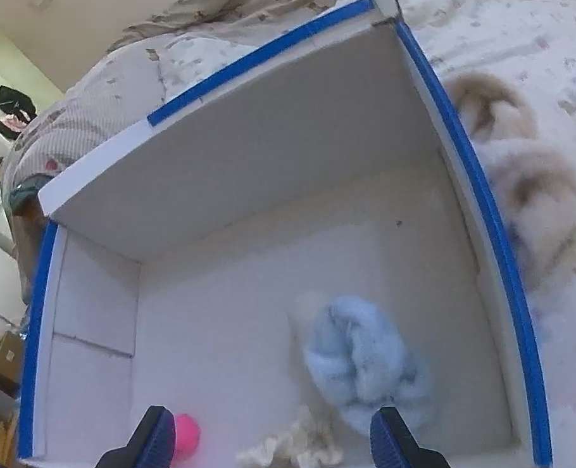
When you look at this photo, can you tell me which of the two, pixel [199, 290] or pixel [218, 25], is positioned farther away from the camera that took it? pixel [218, 25]
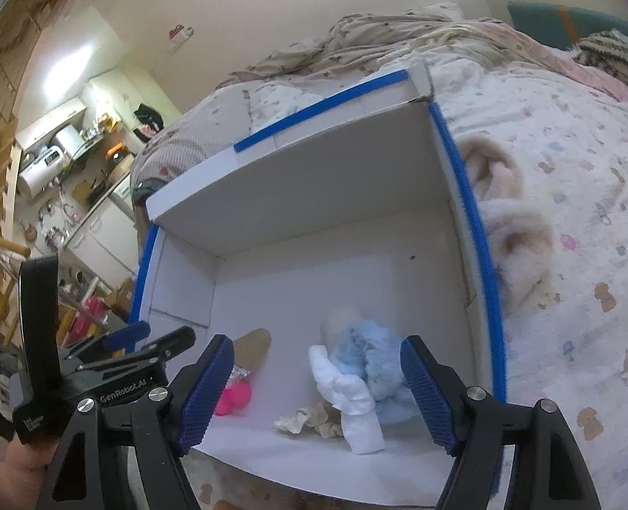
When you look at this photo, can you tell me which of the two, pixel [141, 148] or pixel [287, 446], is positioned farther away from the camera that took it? pixel [141, 148]
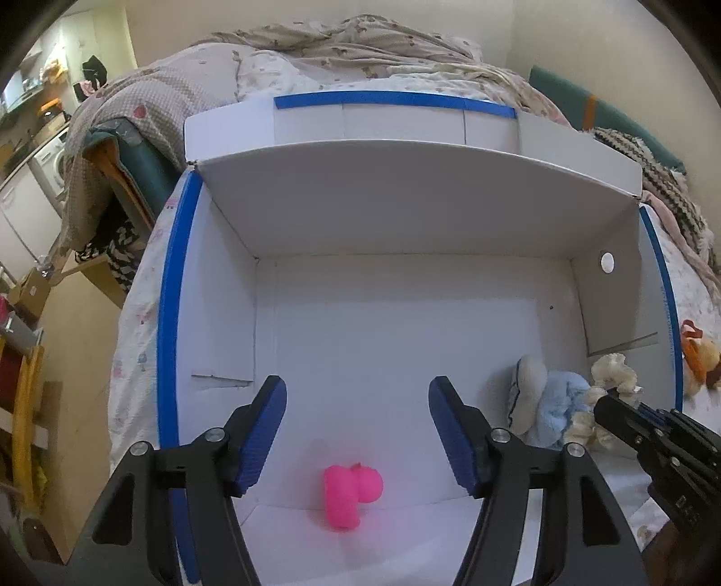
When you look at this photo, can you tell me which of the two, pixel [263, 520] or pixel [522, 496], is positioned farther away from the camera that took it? pixel [263, 520]
